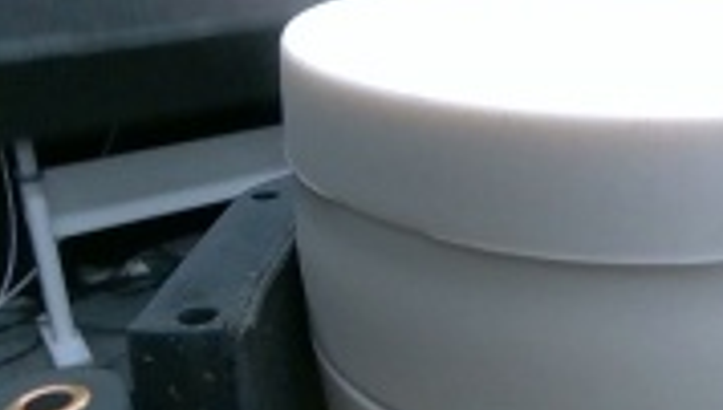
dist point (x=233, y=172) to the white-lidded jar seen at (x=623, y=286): 159 centimeters
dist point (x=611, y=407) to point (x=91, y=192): 156 centimeters
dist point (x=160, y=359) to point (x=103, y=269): 180 centimeters
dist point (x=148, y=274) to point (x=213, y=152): 31 centimeters
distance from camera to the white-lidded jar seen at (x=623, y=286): 6 centimeters
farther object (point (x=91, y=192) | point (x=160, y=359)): Point (x=91, y=192)
